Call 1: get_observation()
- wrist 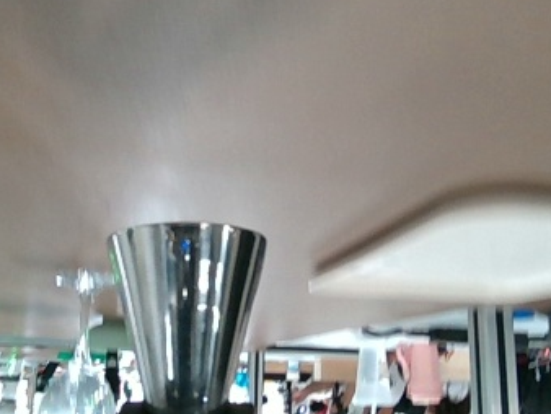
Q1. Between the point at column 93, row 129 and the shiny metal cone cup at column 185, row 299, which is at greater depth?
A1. the point at column 93, row 129

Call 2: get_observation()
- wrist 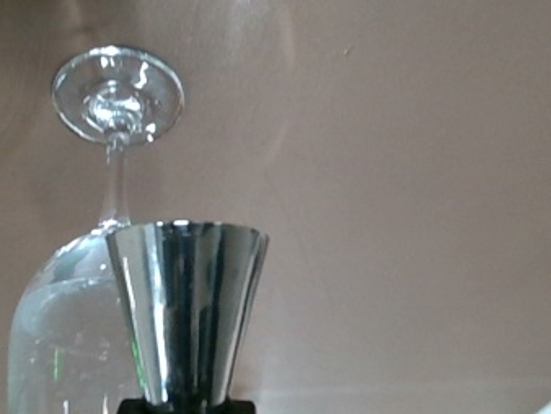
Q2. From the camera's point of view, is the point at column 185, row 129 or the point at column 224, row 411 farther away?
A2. the point at column 185, row 129

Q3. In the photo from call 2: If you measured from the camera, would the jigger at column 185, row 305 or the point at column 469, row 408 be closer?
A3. the jigger at column 185, row 305

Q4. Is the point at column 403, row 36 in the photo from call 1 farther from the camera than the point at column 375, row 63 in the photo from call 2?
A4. no

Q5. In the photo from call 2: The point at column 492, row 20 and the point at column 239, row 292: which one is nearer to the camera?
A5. the point at column 239, row 292

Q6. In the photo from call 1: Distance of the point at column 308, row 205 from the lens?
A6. around 14.5 inches

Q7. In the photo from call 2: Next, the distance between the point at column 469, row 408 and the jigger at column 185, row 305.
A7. around 31.4 inches

